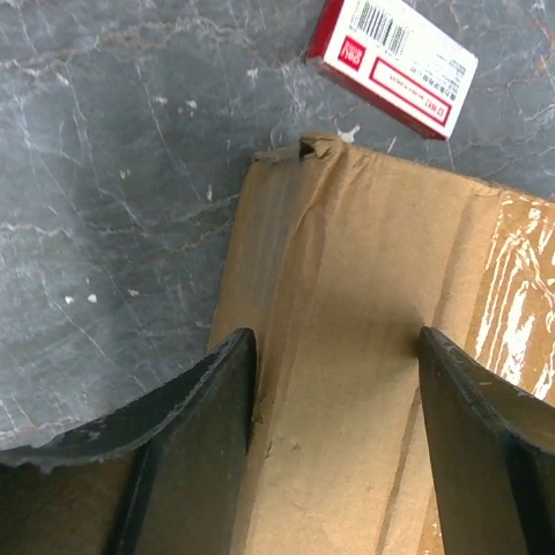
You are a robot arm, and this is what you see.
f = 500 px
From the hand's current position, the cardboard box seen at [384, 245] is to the right.
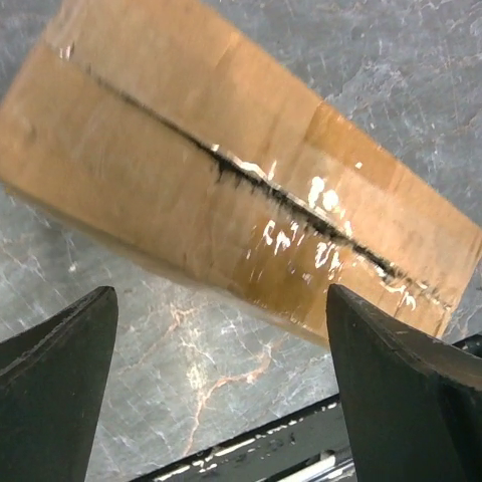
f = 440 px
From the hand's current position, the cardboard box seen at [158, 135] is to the left.
